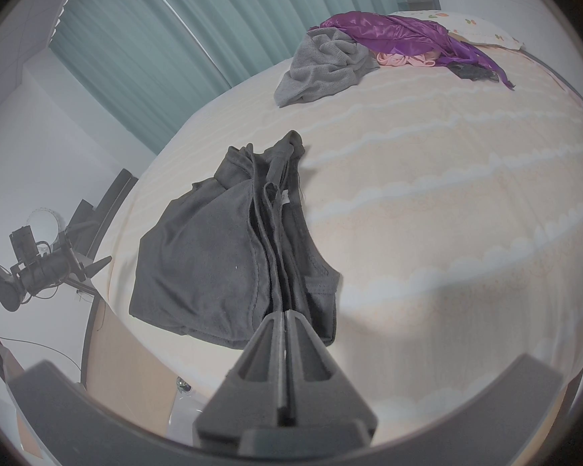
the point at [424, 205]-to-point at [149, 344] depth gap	0.051 metres
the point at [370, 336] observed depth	0.094 metres
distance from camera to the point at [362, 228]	0.131 metres
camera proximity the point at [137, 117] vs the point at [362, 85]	The point at [362, 85]
